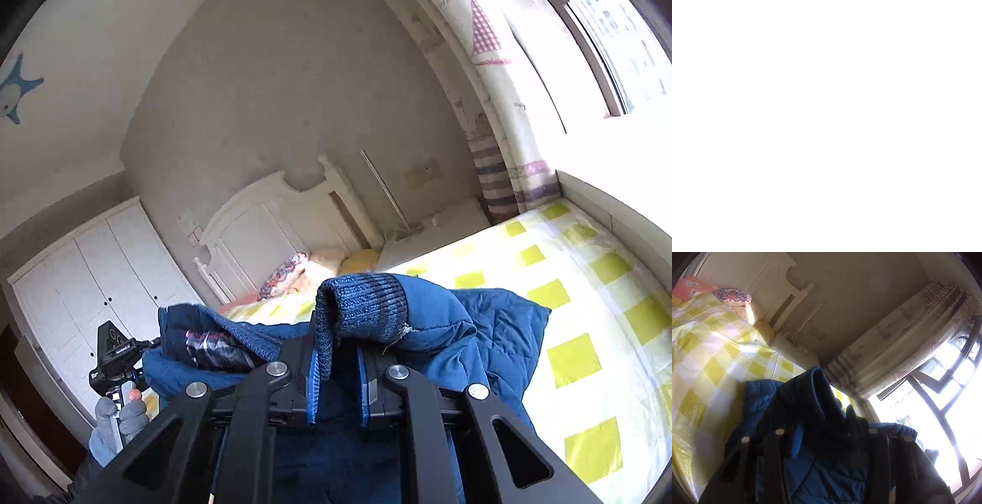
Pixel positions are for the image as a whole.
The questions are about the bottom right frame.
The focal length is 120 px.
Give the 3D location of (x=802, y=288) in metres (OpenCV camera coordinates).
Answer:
(-0.218, -0.814, 0.827)

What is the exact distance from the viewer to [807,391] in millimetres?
116

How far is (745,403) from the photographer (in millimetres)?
226

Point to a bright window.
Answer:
(943, 407)

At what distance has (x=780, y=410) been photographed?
0.407 feet

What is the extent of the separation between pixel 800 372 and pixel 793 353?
1.534 feet

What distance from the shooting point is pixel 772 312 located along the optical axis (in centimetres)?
88.9

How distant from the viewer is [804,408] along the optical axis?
117mm

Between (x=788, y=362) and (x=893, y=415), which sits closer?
(x=788, y=362)

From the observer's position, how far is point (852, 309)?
3.386 ft

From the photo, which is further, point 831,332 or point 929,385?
point 831,332

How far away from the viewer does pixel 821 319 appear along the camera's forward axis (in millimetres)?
1068

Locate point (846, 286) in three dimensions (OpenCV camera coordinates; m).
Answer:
(0.191, -0.885, 0.866)

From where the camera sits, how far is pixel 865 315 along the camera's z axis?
1081 mm

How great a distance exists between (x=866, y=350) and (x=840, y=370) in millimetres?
304

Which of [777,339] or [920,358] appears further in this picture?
[777,339]

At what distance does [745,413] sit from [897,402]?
125.0 cm

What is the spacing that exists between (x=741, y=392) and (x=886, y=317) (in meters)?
1.255
